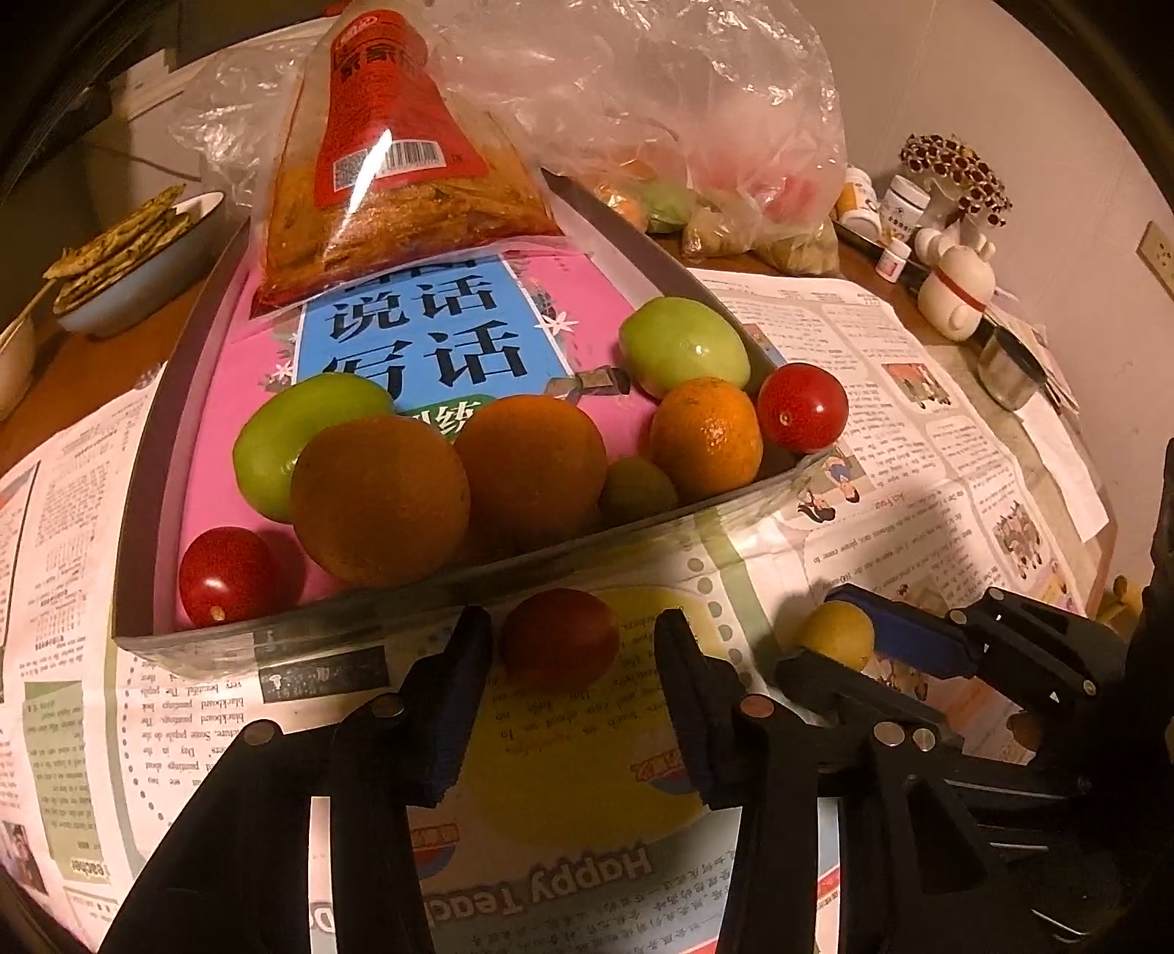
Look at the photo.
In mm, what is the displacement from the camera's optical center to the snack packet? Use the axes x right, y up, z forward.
(-96, 170, 171)
